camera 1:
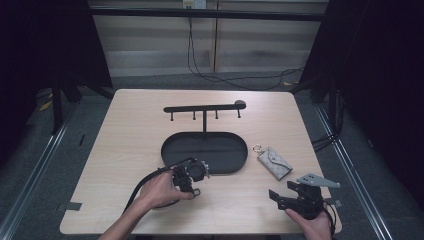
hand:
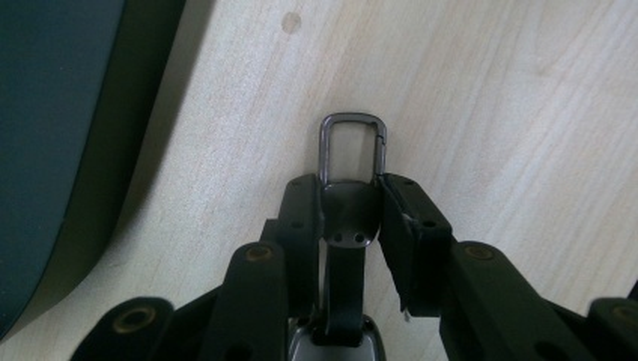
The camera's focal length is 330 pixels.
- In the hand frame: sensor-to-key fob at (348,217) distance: 87 millimeters.
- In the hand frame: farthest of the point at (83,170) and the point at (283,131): The point at (283,131).
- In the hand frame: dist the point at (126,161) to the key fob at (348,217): 70 millimeters.
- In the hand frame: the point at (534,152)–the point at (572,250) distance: 41 millimeters.
